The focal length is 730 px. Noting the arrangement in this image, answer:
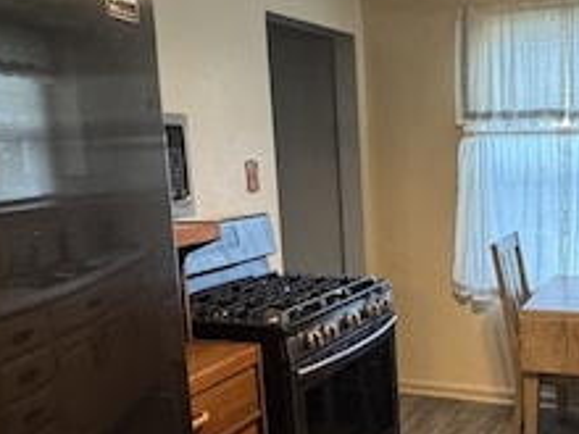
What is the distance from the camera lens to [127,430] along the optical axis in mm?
1415

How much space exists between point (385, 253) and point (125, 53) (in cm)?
295

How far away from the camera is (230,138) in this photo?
316 centimetres

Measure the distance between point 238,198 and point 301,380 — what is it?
1.11 metres

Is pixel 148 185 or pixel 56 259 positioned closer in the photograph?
pixel 56 259

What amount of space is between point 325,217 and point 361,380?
6.37 feet

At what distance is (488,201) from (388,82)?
2.88ft

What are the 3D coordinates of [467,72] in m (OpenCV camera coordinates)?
(0.95, -0.76, 3.78)

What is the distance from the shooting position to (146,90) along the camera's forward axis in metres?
1.52

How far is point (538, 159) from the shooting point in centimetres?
363

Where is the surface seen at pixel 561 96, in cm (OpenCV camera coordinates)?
(138, -61, 351)

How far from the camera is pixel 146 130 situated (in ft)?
4.95

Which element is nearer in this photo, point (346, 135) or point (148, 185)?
point (148, 185)

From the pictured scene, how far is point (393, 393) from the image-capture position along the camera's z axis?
113 inches

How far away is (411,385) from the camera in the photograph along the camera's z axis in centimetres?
420

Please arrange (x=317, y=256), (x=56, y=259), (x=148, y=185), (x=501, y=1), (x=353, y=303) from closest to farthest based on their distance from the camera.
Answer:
(x=56, y=259) < (x=148, y=185) < (x=353, y=303) < (x=501, y=1) < (x=317, y=256)

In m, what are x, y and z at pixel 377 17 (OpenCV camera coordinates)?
(0.51, -1.10, 4.07)

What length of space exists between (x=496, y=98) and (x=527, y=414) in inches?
65.2

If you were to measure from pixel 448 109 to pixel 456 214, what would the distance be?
575 mm

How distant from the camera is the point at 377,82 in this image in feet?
13.5

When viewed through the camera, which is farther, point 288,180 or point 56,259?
point 288,180

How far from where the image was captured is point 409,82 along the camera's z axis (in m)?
4.01

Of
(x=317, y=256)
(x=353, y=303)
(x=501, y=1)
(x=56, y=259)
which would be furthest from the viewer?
(x=317, y=256)
